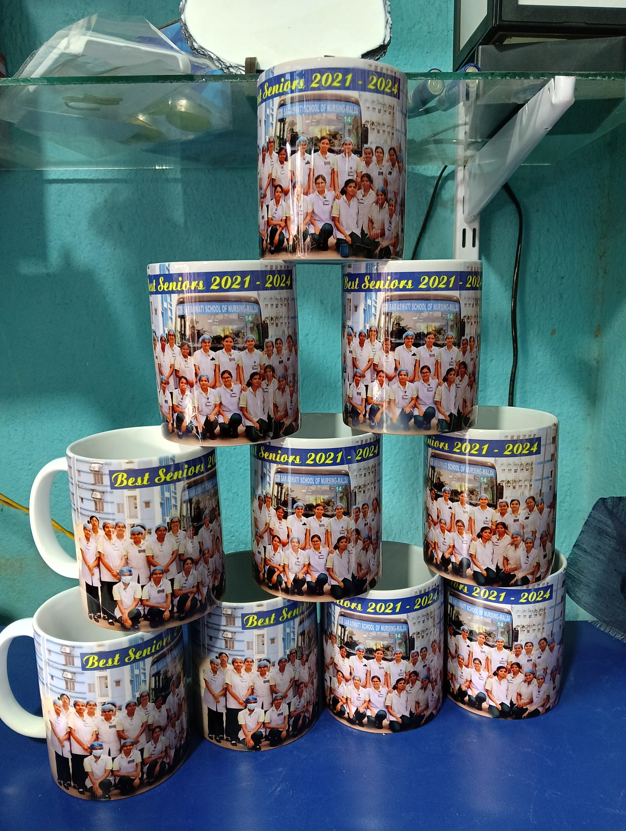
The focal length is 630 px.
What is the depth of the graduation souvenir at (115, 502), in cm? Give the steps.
Opposite edges: (124, 428), (124, 630)
True span ≈ 11.8 cm
Span in pixels = 630 - 428 = 202 px
Distance = focal length · true span / span in pixels = 630 · 11.8 / 202 = 36.8 cm
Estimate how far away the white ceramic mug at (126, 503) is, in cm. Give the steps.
Opposite edges: (124, 428), (123, 630)
True span ≈ 11.8 cm
Span in pixels = √((124 - 123)² + (630 - 428)²) = 202 px
Distance = focal length · true span / span in pixels = 630 · 11.8 / 202 = 36.8 cm
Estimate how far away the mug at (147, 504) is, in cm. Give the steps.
Opposite edges: (124, 428), (124, 630)
True span ≈ 11.8 cm
Span in pixels = 630 - 428 = 202 px
Distance = focal length · true span / span in pixels = 630 · 11.8 / 202 = 36.8 cm
